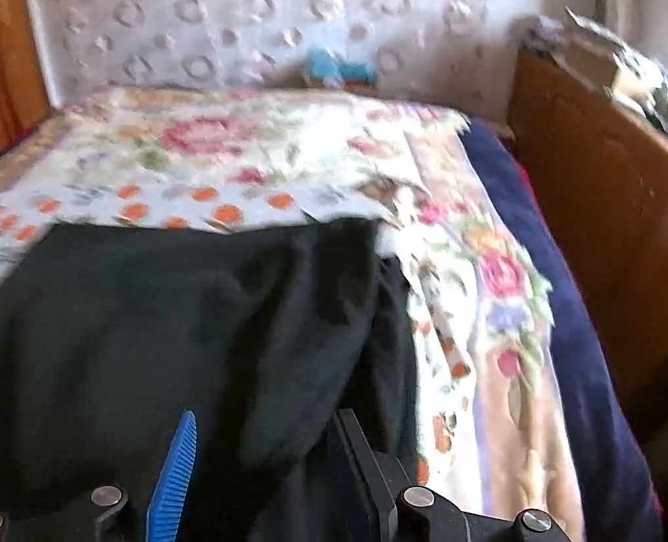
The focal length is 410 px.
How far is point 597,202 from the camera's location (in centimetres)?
123.2

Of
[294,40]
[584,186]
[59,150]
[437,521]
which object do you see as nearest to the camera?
[437,521]

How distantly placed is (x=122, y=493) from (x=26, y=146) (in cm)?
128.7

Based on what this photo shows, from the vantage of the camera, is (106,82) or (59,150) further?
(106,82)

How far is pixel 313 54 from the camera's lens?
1.85 m

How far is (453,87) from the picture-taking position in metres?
1.90

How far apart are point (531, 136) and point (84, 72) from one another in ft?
7.50

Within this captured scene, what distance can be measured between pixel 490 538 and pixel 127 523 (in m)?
0.07

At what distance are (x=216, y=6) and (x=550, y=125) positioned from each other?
5.225 ft

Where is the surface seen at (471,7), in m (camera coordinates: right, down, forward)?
(0.720, -1.265, 1.634)

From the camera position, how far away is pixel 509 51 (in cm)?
174.6

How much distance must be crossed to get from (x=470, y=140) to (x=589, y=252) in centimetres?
62.4

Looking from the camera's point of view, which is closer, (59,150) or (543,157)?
(59,150)

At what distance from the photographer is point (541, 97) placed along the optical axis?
1586 mm

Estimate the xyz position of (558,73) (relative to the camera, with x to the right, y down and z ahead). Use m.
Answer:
(0.988, -0.849, 1.443)

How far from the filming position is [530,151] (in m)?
1.71

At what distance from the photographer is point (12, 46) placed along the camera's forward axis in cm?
93.3

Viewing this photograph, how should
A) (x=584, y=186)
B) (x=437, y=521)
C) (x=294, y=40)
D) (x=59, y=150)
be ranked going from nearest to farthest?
1. (x=437, y=521)
2. (x=59, y=150)
3. (x=584, y=186)
4. (x=294, y=40)

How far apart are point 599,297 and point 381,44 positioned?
1.45m

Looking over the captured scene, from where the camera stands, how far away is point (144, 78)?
188.8 centimetres

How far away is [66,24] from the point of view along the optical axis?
161.4 cm

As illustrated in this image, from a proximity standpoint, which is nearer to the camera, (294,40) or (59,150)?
(59,150)

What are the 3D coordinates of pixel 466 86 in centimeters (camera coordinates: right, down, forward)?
(69.9, -93.4, 188.8)
